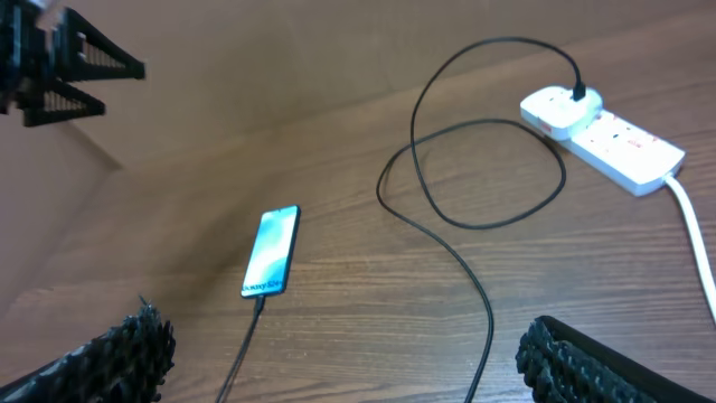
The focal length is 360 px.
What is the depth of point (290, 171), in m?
0.695
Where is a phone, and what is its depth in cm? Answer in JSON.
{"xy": [272, 253], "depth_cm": 56.2}
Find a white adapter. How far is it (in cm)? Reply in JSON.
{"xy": [561, 115], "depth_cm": 44.4}
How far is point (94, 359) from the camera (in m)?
0.068
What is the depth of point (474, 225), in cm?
45.9
